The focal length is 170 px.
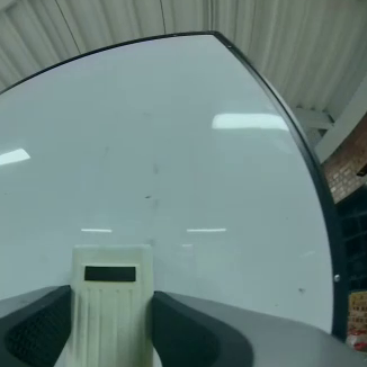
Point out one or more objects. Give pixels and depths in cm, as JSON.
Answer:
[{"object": "eraser", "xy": [113, 327], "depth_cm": 6.9}]

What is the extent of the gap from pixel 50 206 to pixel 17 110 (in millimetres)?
273

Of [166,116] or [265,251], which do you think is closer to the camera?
[265,251]

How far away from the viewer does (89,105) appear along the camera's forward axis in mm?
208

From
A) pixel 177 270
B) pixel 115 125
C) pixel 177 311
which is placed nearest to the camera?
pixel 177 311

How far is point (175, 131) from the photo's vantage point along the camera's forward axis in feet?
0.592

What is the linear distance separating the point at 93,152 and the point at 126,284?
139 mm

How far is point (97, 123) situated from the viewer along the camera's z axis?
0.188m

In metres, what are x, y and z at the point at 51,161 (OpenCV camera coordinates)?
(-0.148, -0.031, 0.157)

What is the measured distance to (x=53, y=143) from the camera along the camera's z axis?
172 mm

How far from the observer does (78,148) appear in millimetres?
168

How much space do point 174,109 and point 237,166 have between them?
0.096m

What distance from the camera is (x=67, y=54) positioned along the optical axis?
104.4 centimetres

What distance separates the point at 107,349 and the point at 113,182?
0.130 metres

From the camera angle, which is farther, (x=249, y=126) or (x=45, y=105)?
(x=45, y=105)

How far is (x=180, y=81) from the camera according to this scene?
0.231 meters

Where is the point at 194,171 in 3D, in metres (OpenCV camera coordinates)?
(0.009, -0.010, 0.156)

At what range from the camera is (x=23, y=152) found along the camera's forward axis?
164 millimetres
